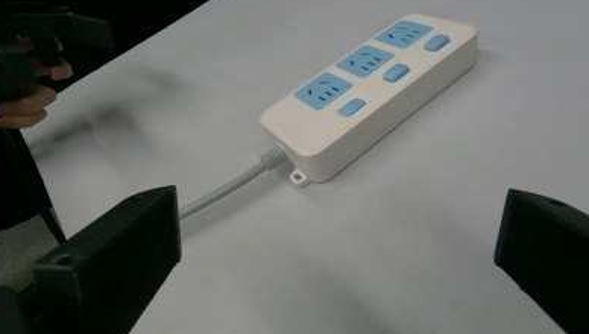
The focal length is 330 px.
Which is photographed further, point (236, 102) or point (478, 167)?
point (236, 102)

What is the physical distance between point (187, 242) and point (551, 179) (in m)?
0.224

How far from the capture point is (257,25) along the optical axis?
441 millimetres

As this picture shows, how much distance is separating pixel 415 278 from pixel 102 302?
0.469 feet

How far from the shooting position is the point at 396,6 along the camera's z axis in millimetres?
354

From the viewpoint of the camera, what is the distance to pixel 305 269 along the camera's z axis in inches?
7.32

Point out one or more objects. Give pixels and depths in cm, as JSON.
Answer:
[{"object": "power strip", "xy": [372, 91], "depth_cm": 22.5}]

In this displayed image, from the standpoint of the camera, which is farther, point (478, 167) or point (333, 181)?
point (333, 181)

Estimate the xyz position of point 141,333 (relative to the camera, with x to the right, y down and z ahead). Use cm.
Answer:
(-8.9, 9.8, 19.3)

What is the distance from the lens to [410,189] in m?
0.199

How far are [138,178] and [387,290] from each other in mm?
234

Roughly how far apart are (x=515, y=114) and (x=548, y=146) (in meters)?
0.032

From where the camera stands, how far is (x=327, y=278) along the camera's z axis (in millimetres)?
178

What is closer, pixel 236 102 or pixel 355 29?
pixel 236 102

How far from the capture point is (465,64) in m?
0.245

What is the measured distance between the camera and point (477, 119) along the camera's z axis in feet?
0.714

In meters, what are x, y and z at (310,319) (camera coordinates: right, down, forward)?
(0.008, 0.078, 0.167)

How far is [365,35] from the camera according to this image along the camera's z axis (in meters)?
0.335
